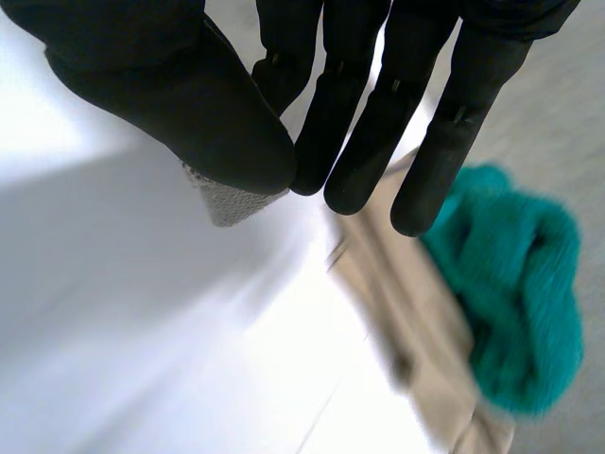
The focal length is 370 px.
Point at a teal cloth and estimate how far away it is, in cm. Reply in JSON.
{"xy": [503, 245], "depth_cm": 22.0}
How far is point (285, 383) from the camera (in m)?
0.210
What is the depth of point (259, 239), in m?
0.234
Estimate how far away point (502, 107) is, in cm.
56.1
